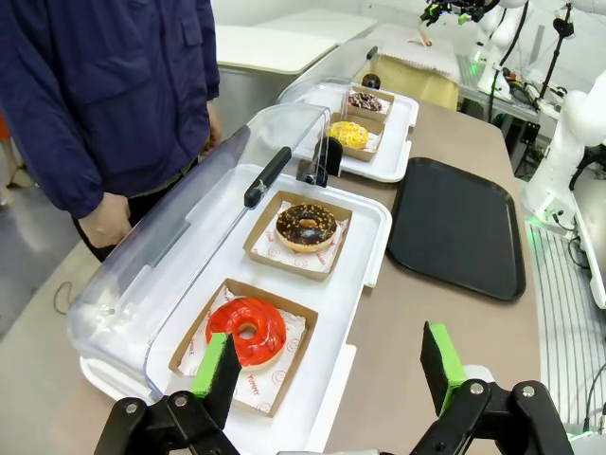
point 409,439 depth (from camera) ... 34.0 centimetres.
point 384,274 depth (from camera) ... 51.2 centimetres.
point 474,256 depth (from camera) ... 55.7 centimetres.
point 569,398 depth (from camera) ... 49.5 centimetres.
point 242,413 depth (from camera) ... 34.7 centimetres.
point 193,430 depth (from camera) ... 7.9 centimetres.
